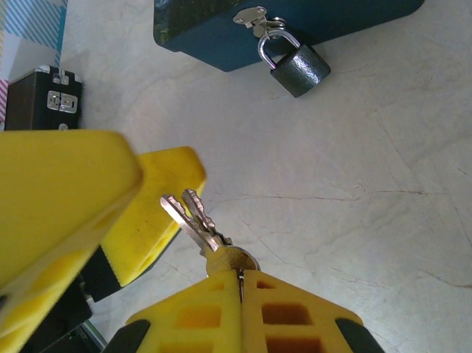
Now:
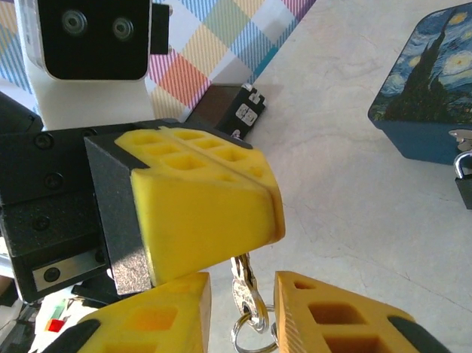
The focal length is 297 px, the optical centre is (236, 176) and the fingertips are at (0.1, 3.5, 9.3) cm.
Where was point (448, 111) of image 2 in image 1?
out of view
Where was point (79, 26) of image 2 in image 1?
out of view
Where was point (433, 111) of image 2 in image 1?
[208, 2]
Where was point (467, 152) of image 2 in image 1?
[264, 36]
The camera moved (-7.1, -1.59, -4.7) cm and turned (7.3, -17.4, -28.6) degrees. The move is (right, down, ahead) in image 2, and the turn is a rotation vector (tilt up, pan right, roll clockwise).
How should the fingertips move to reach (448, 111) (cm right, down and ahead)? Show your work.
Match in image 1: out of view, so can't triangulate
Estimated depth ≈ 22.6 cm
Right of the camera ≈ 16.3 cm
Down from the camera ≈ -5.1 cm
From the fingertips = (right, down, depth) - fingertips = (16.3, -5.1, 22.6) - (0.1, 3.5, 9.3) = (16.2, -8.6, 13.3) cm
If I closed now, would that point be between the fingertips? no
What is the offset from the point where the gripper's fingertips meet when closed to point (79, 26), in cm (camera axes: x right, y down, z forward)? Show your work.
Match in image 1: out of view, so can't triangulate
Estimated depth ≈ 10.8 cm
Right of the camera = (x - centre x) × depth / focal length = (79 - 236) × 10.8 / 297 = -5.7 cm
Down from the camera = (y - centre y) × depth / focal length = (26 - 176) × 10.8 / 297 = -5.5 cm
From the fingertips = (right, down, depth) - fingertips = (-5.7, -5.5, 10.8) - (0.1, 3.5, 9.3) = (-5.8, -9.0, 1.5) cm
If I closed now, would that point be between the fingertips? no
